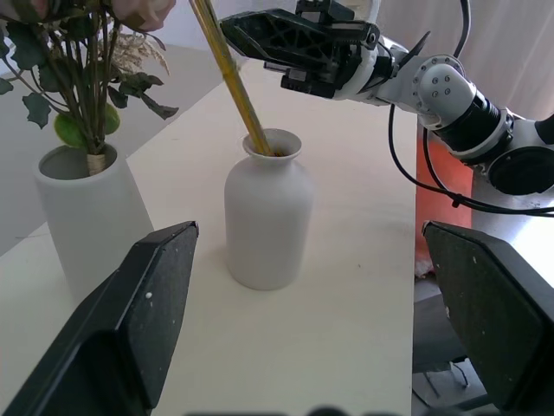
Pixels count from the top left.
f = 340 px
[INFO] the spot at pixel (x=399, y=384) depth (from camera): 0.26 metres
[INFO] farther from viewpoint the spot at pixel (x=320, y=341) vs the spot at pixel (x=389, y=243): the spot at pixel (x=389, y=243)
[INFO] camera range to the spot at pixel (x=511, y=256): 0.07 metres
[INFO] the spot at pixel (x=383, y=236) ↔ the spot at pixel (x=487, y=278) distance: 0.32 metres
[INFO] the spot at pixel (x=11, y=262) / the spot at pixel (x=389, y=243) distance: 0.38 metres
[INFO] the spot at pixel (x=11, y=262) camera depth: 0.32 metres
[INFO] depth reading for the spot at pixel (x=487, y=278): 0.07 metres
